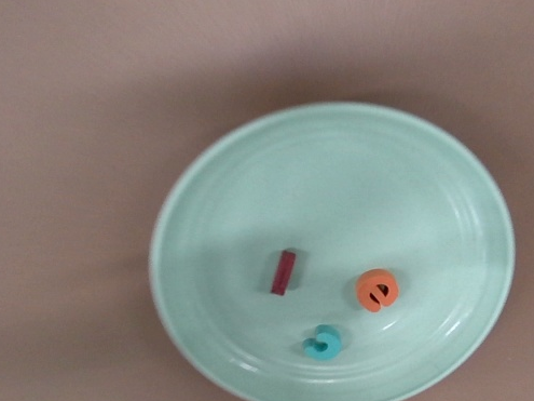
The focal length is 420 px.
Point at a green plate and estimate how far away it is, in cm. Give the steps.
Location: (231, 172)
Edge pixels: (150, 258), (514, 258)
Apparent size = 514 - 150 = 364 px
Physical size ≈ 19.4 cm
Distance = focal length · physical size / apparent size = 420 · 19.4 / 364 = 22.4 cm
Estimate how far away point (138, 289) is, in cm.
25.4
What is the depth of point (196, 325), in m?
0.247
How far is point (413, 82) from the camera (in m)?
0.207
